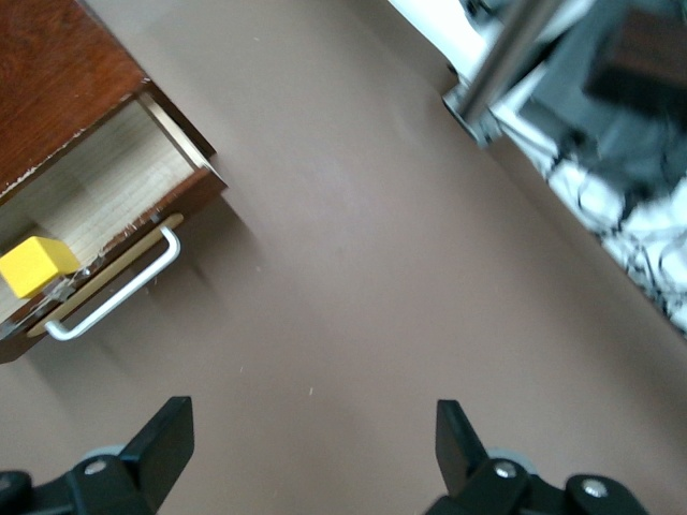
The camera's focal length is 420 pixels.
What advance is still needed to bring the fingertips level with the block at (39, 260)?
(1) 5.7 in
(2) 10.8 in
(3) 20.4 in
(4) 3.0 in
2
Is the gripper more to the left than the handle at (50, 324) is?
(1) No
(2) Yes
1
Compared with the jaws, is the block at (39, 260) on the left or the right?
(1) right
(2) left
2
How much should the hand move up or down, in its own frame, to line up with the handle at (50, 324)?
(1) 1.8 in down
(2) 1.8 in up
1
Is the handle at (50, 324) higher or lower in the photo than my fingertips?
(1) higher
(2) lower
1
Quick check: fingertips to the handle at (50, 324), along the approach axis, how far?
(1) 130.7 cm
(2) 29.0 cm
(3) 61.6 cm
2
